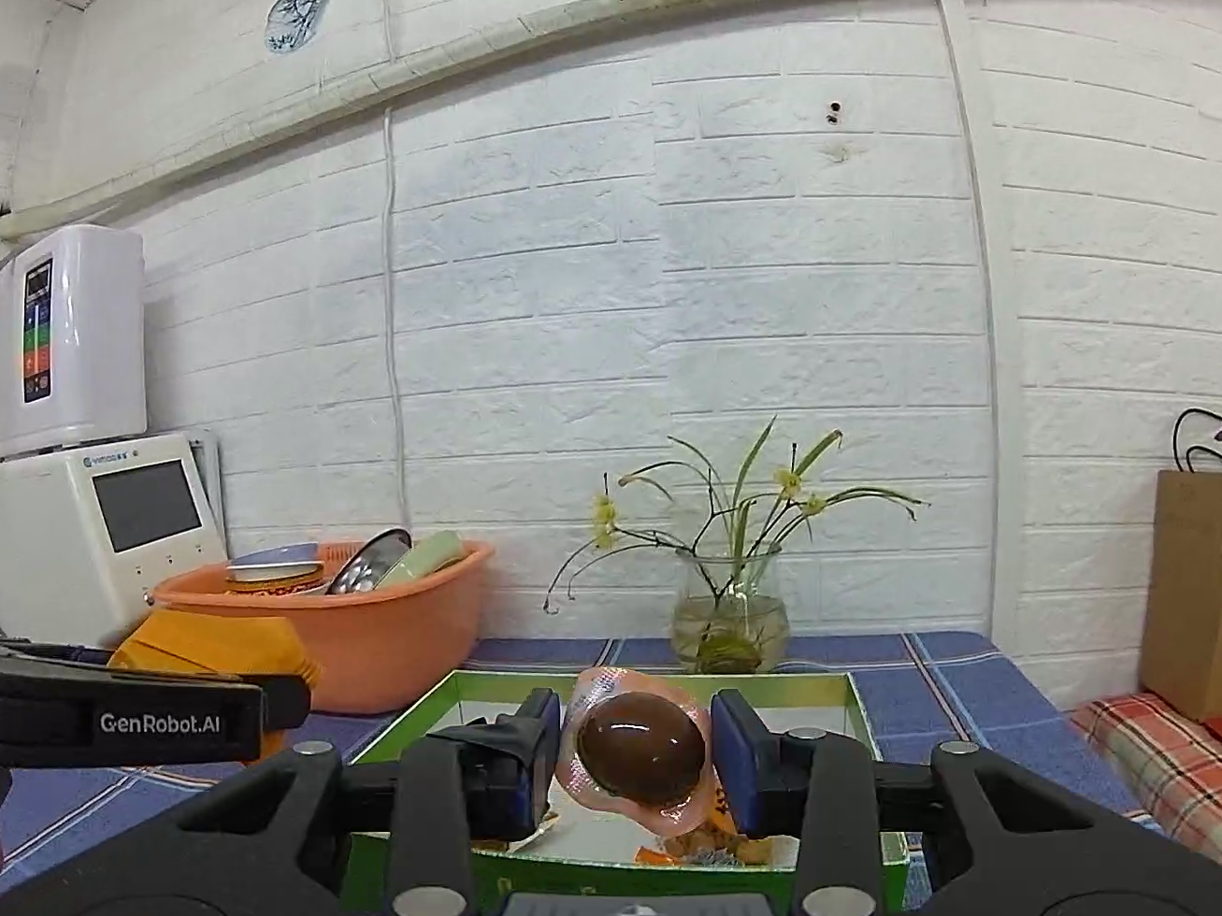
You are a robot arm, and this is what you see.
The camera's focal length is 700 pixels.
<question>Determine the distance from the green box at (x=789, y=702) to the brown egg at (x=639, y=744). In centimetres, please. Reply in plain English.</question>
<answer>The distance is about 32.9 cm.</answer>
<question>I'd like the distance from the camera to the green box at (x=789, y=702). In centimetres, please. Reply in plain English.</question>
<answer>Its depth is about 43.7 cm.</answer>
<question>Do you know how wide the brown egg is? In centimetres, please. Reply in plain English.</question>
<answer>Approximately 2.5 cm.</answer>
